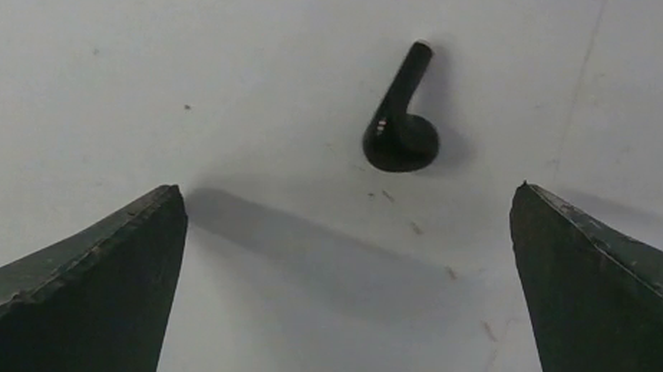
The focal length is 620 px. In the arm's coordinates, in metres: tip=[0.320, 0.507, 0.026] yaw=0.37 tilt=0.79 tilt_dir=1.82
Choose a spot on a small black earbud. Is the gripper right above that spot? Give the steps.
Small black earbud: pixel (401, 142)
Where the gripper would land: (344, 193)
Gap right in the picture ≈ 0.011 m
Gap up in the picture ≈ 0.015 m
Picture right, in the arm's axes = (cos(yaw), sin(yaw)) = (cos(0.37), sin(0.37)) = (0.932, 0.362)
Picture up, in the arm's axes = (-sin(yaw), cos(yaw)) = (-0.362, 0.932)
Move = gap right × picture right + gap up × picture up = 0.011 × (0.932, 0.362) + 0.015 × (-0.362, 0.932) = (0.005, 0.018) m
New position = tip + move = (0.320, 0.507) + (0.005, 0.018) = (0.325, 0.525) m
Distance to move = √(0.005² + 0.018²) = 0.019 m
Lined up (within 0.02 m)? 0.019 < 0.02, so yes
